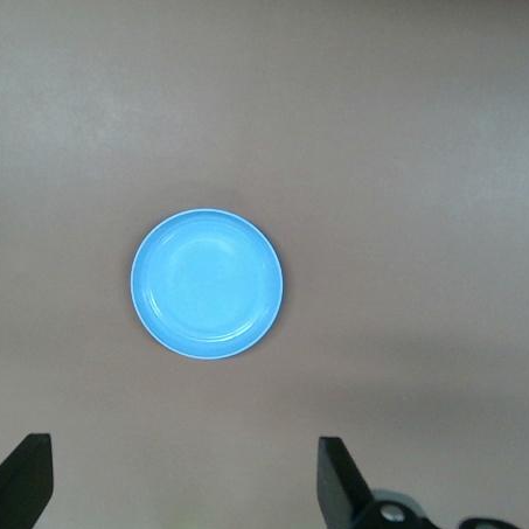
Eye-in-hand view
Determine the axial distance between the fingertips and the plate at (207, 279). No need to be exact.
45 centimeters.

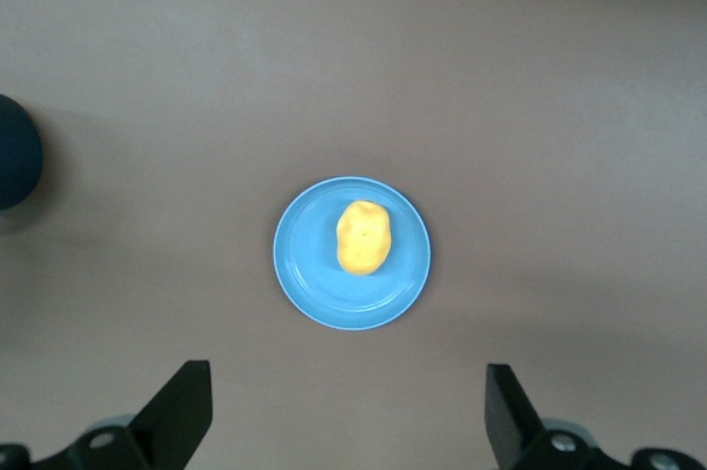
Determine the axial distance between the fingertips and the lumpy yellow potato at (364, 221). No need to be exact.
40 centimeters.

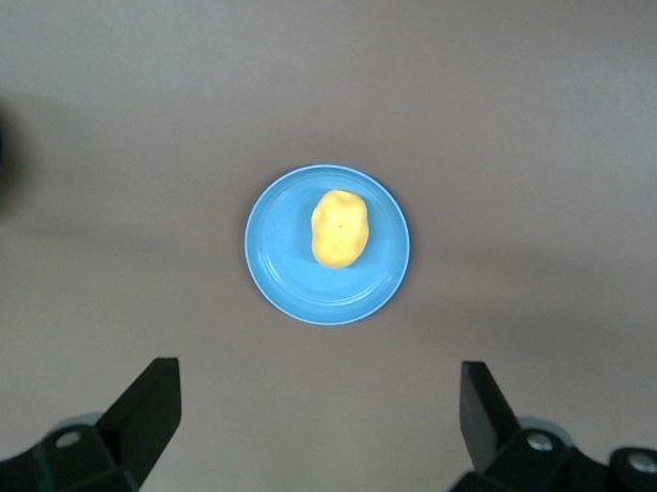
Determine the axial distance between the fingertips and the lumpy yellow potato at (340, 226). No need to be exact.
38 centimeters.

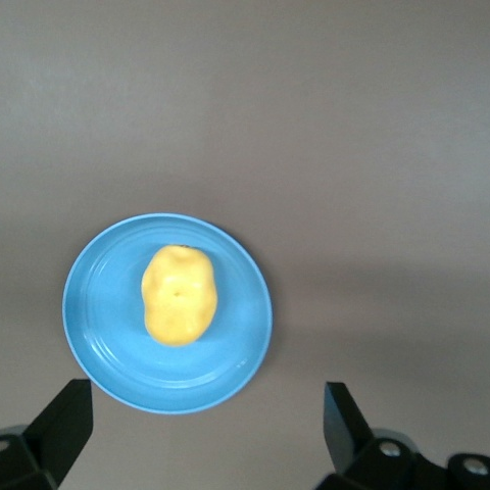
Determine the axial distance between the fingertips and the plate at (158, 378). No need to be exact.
23 centimeters.

